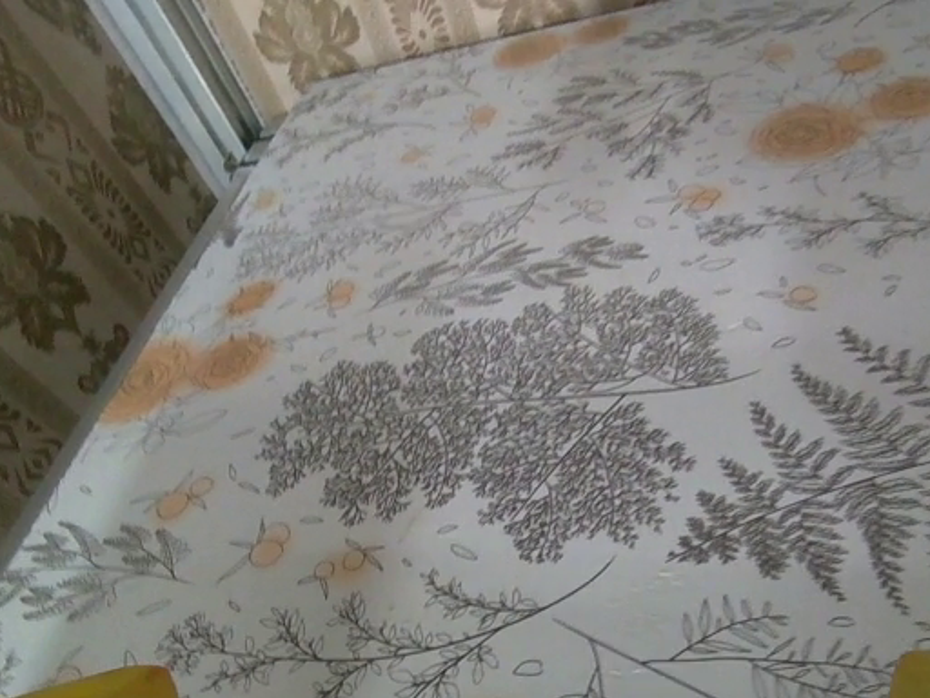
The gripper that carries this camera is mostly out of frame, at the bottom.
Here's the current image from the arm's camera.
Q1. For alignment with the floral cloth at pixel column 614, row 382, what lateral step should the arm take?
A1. 2.7 cm to the right

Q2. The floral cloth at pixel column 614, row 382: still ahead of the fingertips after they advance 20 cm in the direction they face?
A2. no

